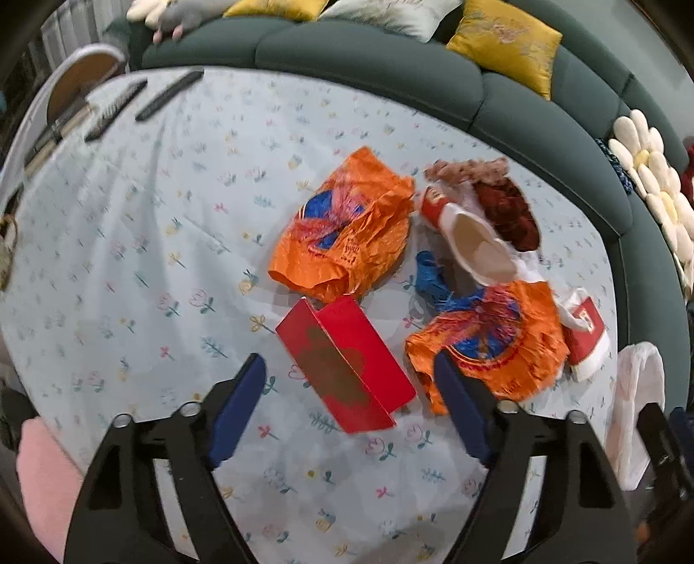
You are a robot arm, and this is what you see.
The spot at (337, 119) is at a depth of 296 millimetres.
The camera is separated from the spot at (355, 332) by 184 millimetres.
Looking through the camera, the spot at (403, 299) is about 214 millimetres away.
